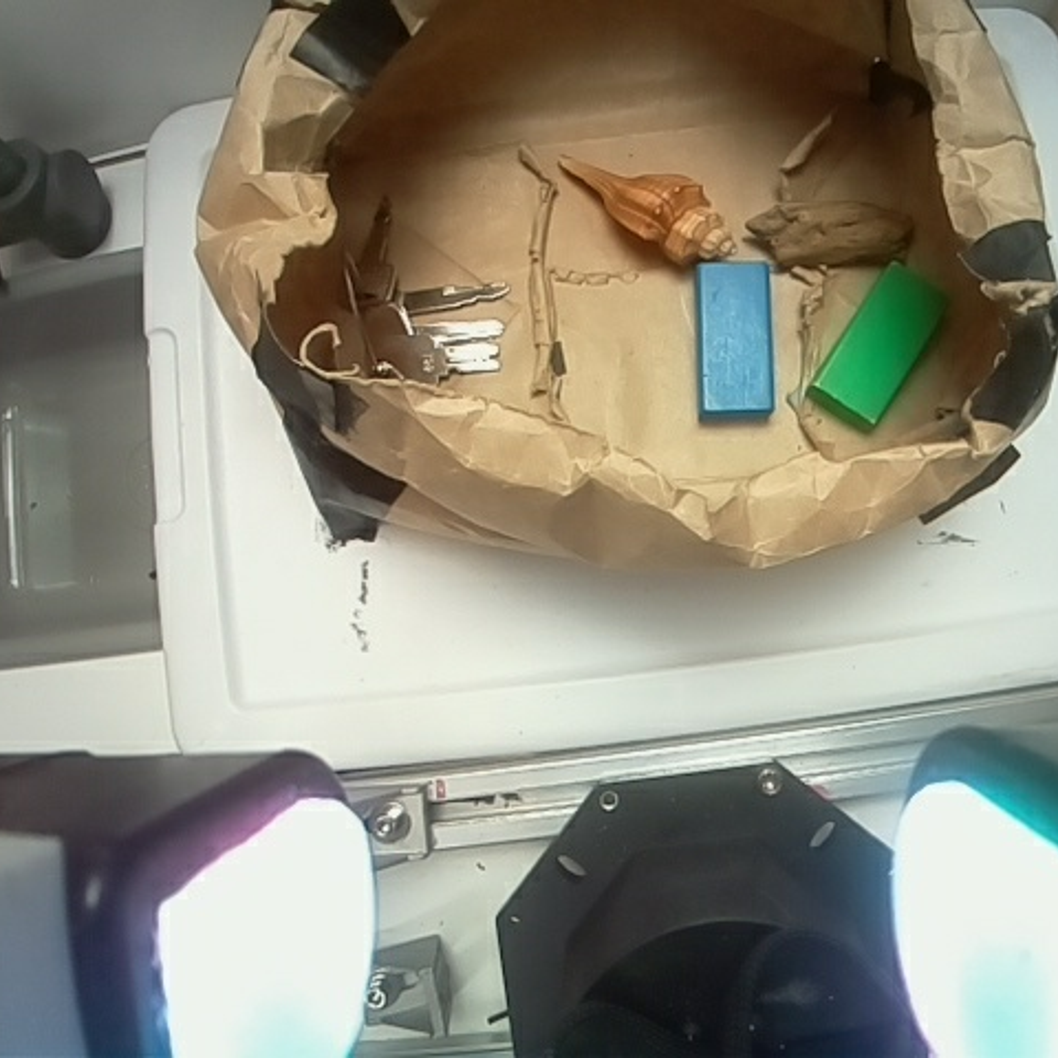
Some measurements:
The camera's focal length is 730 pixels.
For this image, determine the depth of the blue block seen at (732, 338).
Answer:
Roughly 28.9 centimetres.
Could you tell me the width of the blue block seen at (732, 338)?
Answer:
I'd say 3.0 centimetres.
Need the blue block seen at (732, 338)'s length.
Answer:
That's around 6.4 centimetres.
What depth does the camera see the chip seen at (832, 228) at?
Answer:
29.1 centimetres from the camera.
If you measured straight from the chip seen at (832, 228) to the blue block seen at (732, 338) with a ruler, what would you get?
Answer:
Close to 6.2 centimetres.
